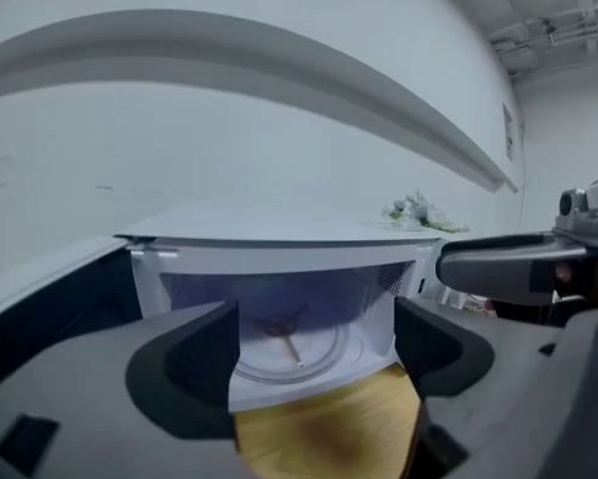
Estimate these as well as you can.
Query: Please report the distance between the lens and the surface at (247, 287). Tell me briefly.
Result: It's 0.425 m away.
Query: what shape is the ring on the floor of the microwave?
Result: it's round, like a circle.
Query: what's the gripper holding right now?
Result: nothing, it's empty
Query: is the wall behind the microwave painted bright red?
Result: no, the wall is white.
Query: Need depth of the turntable plate at (311, 358) from the camera. Tell me briefly.
Result: Looks like 0.272 m.
